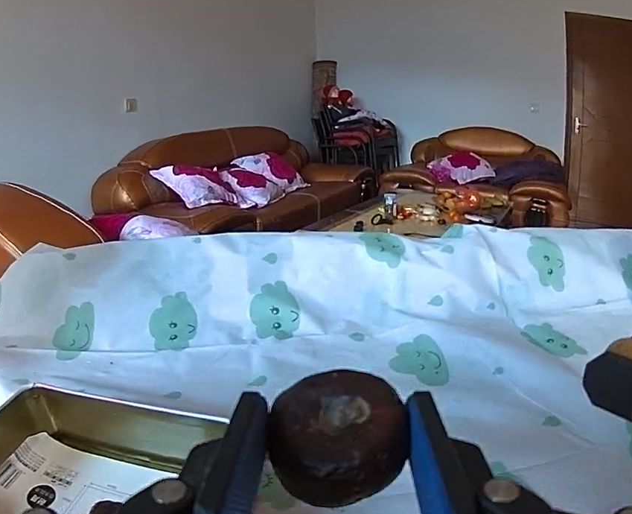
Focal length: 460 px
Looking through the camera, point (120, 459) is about 23.5cm away.
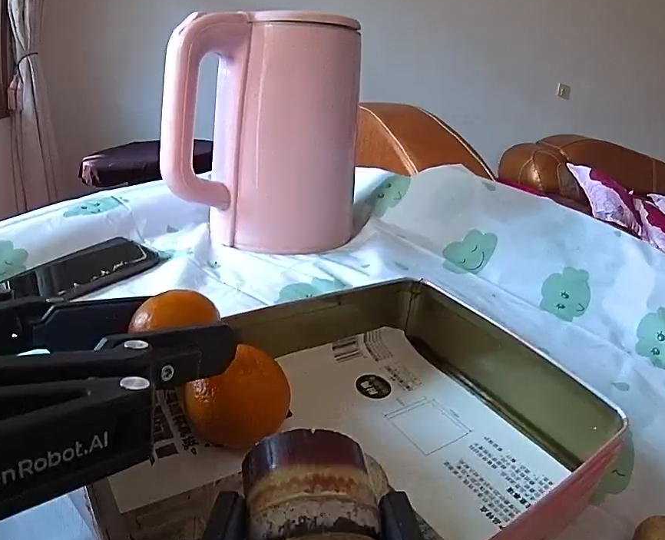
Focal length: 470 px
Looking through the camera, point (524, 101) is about 254.5cm away.
